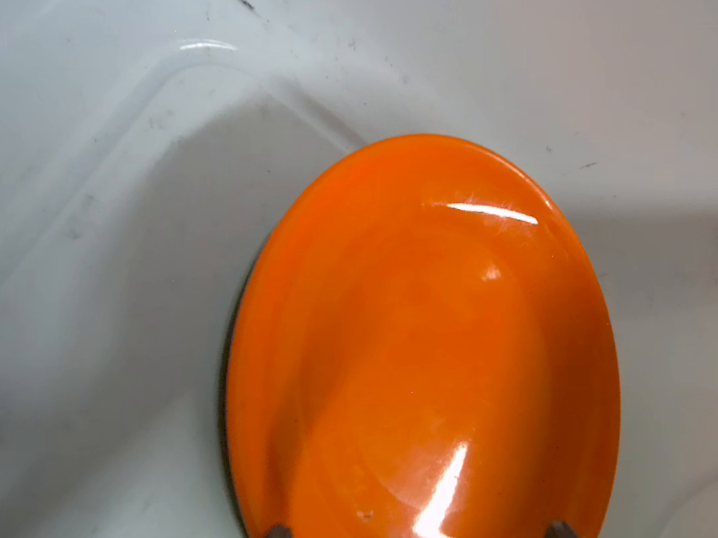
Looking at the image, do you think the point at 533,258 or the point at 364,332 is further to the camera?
the point at 533,258

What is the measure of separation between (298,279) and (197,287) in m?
0.04

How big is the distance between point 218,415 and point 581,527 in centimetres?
13.0

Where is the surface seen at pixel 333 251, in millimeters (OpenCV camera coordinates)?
(-7, -4, 131)

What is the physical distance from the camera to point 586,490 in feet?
0.51

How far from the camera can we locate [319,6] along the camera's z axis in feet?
0.56

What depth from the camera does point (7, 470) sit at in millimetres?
113

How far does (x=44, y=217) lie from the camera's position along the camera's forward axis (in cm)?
12.7

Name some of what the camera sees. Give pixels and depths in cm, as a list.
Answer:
- orange plate [425, 396]: 14.3 cm

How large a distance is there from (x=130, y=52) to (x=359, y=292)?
9.4 centimetres

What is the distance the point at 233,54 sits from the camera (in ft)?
0.53

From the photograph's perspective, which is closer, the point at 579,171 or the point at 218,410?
the point at 218,410

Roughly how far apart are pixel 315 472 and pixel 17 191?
3.95 inches

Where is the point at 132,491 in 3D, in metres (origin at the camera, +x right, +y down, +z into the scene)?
(-0.057, 0.054, 0.122)

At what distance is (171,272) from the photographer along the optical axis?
0.14m

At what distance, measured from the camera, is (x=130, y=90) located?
142 millimetres

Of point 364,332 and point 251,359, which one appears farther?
point 364,332

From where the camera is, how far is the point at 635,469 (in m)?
0.18
